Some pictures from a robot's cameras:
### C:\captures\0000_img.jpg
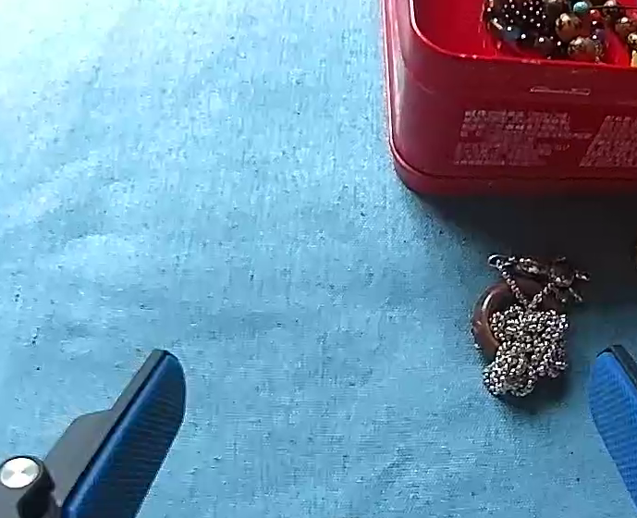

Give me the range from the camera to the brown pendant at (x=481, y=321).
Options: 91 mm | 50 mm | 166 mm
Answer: 166 mm
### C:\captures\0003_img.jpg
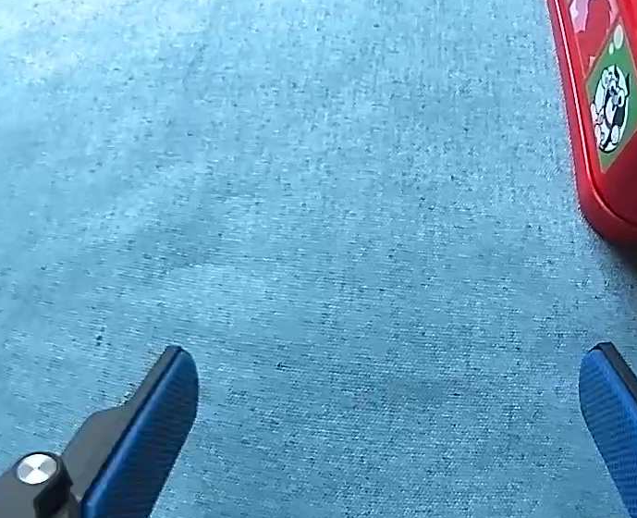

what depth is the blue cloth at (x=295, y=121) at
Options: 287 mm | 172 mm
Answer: 172 mm
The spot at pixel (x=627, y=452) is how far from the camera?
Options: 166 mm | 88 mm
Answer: 88 mm
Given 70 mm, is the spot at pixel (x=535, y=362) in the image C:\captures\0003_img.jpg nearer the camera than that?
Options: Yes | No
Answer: No
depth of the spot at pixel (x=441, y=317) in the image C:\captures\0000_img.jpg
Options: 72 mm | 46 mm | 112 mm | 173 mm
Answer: 173 mm
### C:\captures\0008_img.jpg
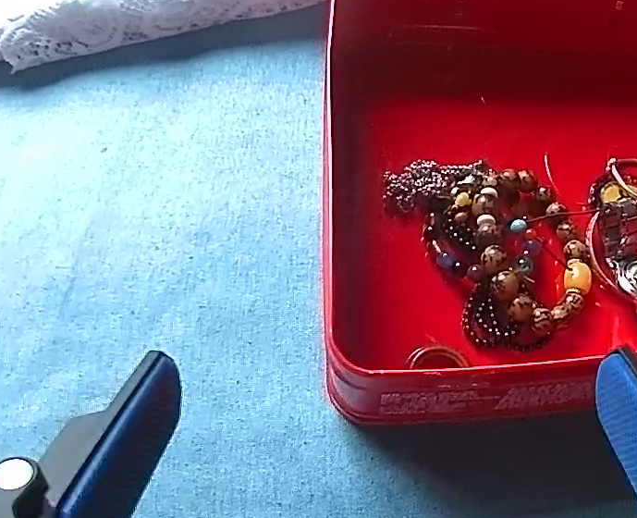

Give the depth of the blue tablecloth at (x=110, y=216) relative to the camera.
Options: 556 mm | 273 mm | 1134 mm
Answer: 273 mm
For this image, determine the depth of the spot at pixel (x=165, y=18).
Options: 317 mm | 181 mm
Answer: 317 mm
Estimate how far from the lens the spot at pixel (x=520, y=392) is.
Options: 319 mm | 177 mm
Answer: 177 mm
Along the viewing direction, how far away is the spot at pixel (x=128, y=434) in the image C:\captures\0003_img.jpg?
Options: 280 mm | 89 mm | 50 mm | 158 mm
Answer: 89 mm
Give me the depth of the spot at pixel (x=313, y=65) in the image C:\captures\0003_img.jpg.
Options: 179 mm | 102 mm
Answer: 179 mm
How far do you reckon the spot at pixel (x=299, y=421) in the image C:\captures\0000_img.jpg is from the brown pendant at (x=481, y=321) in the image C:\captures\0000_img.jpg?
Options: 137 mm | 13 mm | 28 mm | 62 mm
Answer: 62 mm
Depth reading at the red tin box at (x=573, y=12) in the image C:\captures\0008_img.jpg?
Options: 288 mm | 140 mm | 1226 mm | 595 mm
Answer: 288 mm
